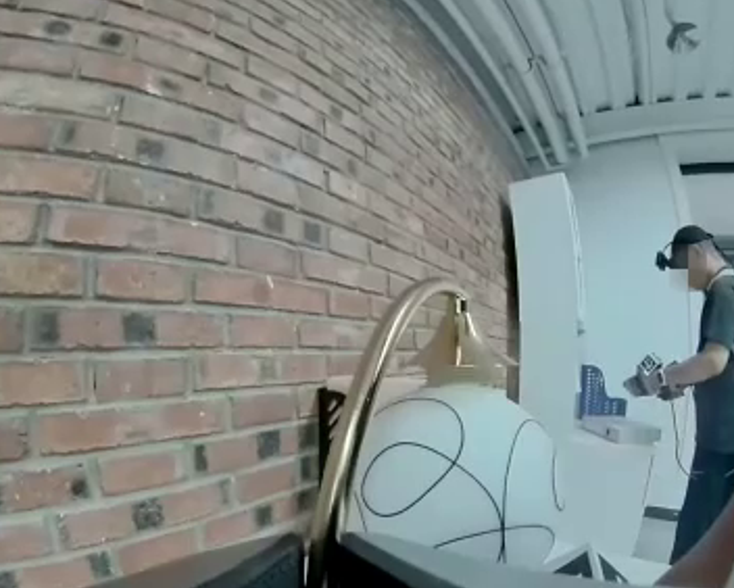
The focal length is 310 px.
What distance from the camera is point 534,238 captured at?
1.392 metres

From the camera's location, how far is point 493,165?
5.135 feet

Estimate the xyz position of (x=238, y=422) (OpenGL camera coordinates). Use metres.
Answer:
(-0.176, -0.173, -0.383)

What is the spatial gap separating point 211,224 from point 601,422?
1867 millimetres

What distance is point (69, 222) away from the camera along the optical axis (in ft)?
0.870

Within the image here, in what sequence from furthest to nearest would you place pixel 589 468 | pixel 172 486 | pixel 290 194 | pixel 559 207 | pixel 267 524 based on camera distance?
pixel 559 207 → pixel 589 468 → pixel 290 194 → pixel 267 524 → pixel 172 486

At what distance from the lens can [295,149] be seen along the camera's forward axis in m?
0.550

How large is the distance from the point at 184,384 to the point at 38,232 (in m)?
0.247

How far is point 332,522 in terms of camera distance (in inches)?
3.24

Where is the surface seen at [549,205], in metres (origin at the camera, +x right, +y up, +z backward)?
(0.796, 0.414, -1.367)

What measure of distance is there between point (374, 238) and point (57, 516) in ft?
2.302

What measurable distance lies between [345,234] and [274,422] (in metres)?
0.370

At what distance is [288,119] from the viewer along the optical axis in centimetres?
55.0

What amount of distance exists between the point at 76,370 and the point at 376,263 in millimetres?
563

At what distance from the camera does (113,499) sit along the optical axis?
0.760ft

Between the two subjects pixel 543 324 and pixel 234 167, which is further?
pixel 543 324

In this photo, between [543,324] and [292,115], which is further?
[543,324]

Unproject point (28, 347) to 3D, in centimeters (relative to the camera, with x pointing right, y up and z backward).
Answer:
(-33.8, -2.9, -20.8)

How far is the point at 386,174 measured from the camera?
767 mm

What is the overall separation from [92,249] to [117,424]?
204 mm

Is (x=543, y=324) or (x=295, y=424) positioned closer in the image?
(x=295, y=424)

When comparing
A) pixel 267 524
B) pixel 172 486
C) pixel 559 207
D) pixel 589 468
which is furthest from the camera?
pixel 559 207

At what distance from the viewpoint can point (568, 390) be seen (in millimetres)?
1194
